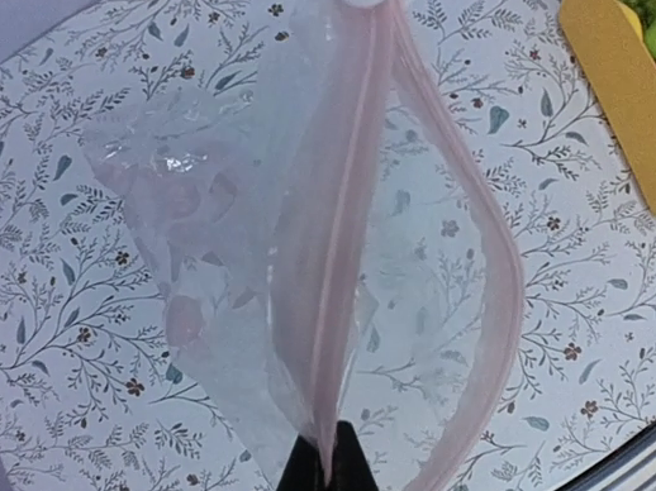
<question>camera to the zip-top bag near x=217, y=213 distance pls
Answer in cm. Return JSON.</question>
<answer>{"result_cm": 38.0}</answer>
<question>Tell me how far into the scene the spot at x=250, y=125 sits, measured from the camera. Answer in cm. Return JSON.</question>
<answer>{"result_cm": 38.8}</answer>
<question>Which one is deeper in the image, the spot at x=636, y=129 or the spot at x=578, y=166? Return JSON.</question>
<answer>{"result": "spot at x=578, y=166"}</answer>
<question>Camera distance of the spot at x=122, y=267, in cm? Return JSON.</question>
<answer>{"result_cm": 38.8}</answer>
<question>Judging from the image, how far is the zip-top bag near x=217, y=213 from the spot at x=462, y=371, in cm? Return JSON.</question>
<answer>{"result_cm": 26.3}</answer>
